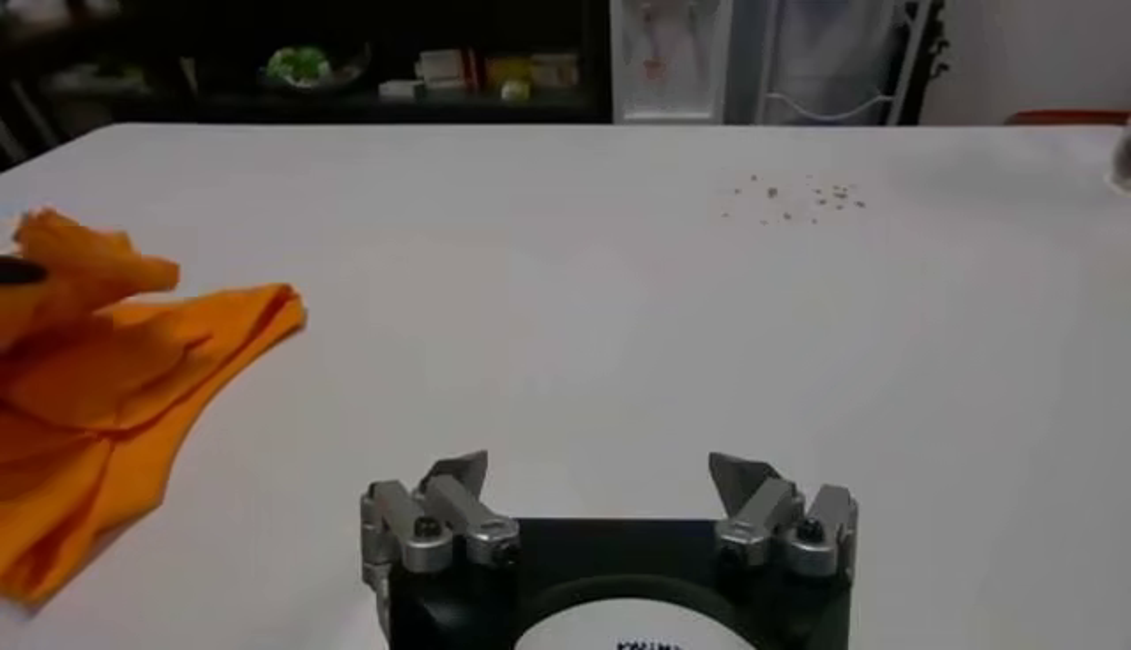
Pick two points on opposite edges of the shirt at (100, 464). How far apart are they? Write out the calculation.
Real size ≈ 18.9 cm
Opposite edges: (61, 588), (166, 260)
Size in pixels = √((166 - 61)² + (588 - 260)²) = 344 px
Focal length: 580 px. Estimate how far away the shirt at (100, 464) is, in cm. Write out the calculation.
Depth = focal length · real size / size in pixels = 580 · 18.9 / 344 = 31.9 cm
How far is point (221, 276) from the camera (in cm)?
46.1
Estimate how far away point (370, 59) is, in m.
1.96
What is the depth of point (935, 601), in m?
0.23
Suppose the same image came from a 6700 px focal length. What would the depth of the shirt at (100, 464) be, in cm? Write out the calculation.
Depth = focal length · real size / size in pixels = 6700 · 18.9 / 344 = 368.1 cm
